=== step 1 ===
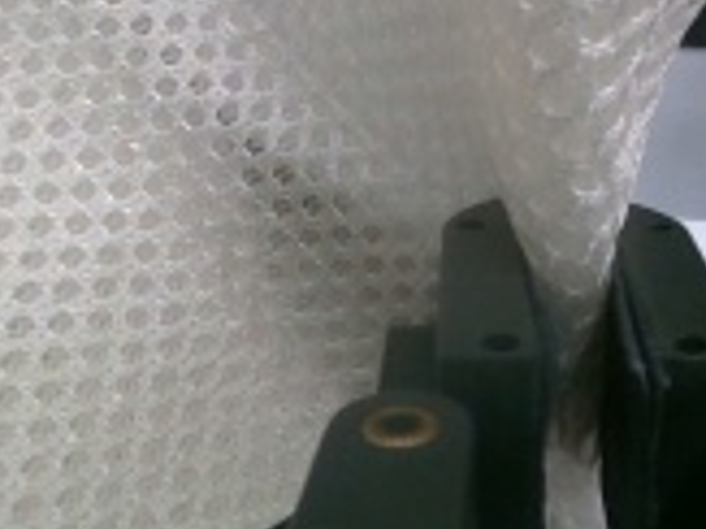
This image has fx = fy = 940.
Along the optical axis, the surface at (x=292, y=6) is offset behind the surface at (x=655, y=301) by 7 cm.
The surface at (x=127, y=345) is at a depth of 15 cm.
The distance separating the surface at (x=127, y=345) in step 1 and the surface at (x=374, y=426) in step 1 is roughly 8 cm.
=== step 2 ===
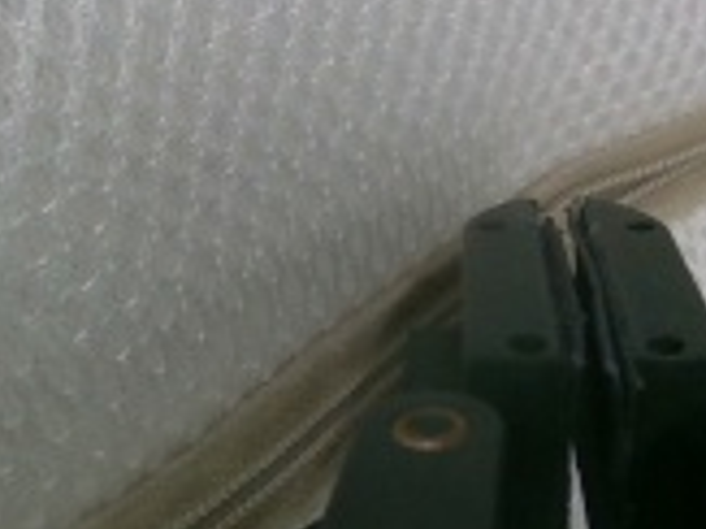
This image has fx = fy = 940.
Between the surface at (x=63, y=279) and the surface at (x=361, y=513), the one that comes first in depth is the surface at (x=361, y=513).
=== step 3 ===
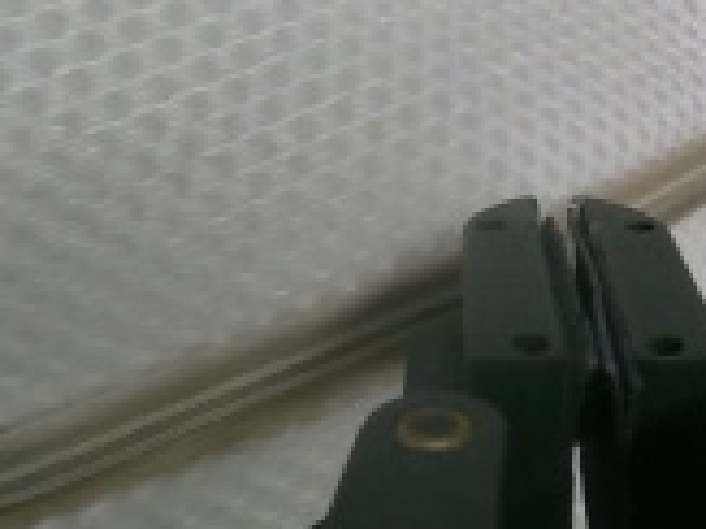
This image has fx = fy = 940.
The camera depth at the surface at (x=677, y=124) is 18 cm.
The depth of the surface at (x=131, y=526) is 10 cm.
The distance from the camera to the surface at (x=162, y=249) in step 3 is 11 cm.
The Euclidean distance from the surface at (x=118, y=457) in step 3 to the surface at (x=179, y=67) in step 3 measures 5 cm.
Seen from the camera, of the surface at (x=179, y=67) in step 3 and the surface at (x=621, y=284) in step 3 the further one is the surface at (x=179, y=67) in step 3.
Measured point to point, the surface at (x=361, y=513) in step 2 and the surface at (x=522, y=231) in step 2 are 5 cm apart.
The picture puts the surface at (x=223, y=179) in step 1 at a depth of 16 cm.
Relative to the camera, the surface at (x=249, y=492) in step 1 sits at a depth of 15 cm.
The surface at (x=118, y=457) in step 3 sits 10 cm from the camera.
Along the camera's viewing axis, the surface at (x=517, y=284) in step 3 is 9 cm out.
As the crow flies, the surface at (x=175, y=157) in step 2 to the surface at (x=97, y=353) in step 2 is 2 cm.
